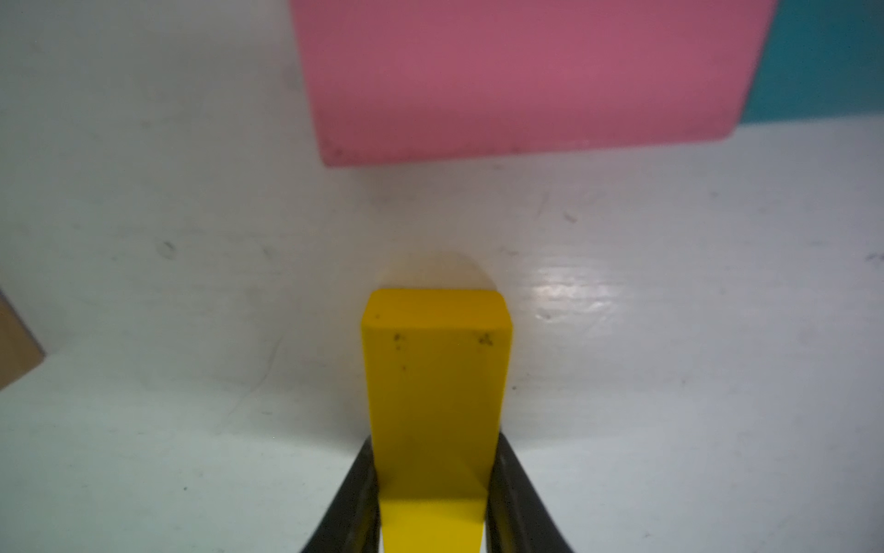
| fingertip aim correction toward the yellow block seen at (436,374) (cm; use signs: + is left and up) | 0, 4 |
